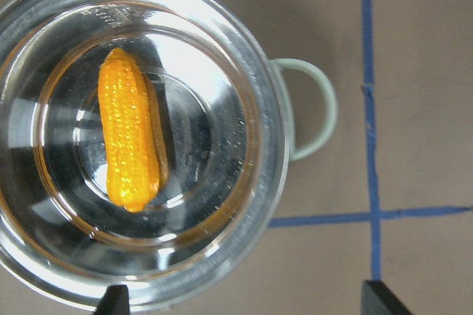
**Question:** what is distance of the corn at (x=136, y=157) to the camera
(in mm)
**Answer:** About 314 mm.

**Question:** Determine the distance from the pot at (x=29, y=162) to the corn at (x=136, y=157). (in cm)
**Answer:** About 8.8 cm.

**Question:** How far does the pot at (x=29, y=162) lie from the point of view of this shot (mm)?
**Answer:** About 313 mm.

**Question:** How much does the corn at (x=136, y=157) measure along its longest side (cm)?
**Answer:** About 13.3 cm.

